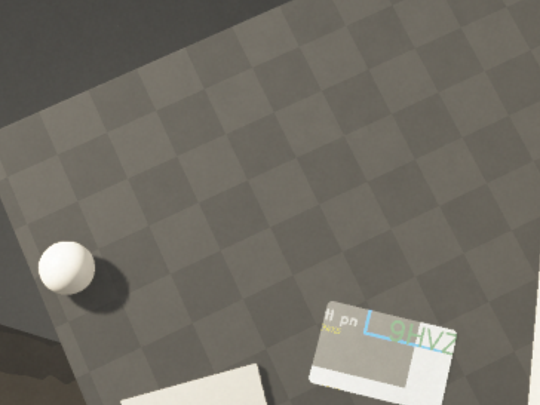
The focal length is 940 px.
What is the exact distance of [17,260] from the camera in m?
1.452

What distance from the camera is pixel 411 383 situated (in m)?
0.589

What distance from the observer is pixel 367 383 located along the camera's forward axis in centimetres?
59.2

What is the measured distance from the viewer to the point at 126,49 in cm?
151.9

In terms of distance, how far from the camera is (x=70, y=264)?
0.596 meters

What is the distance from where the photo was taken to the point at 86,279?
1.983ft

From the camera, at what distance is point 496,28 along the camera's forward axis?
2.110 ft

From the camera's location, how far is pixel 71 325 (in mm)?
620
